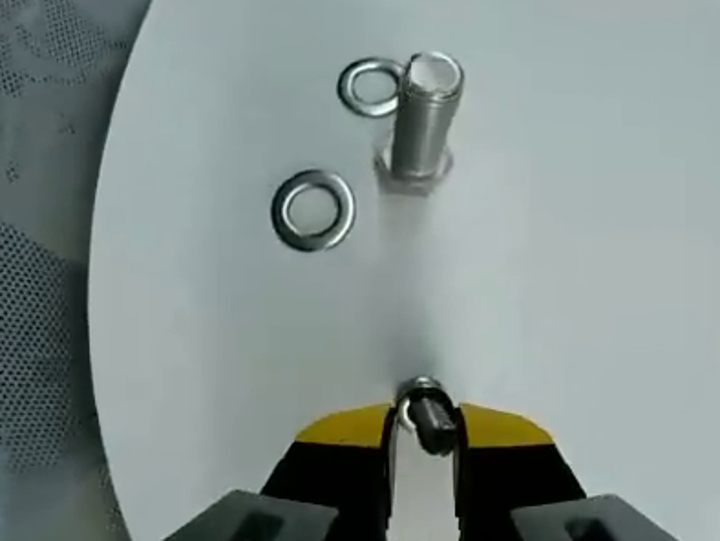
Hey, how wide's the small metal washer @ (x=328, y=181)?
0.037 m

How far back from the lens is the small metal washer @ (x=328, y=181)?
0.164 m

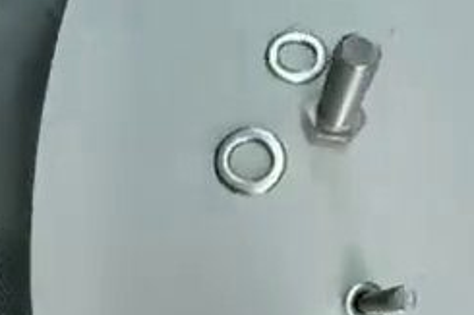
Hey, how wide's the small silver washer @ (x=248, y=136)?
0.036 m

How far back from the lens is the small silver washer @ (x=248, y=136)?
0.212 m

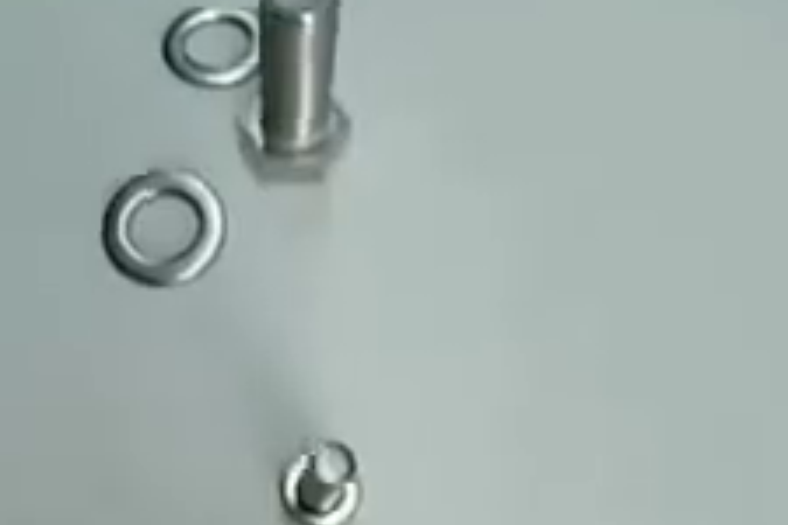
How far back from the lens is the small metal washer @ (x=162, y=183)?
0.219 m

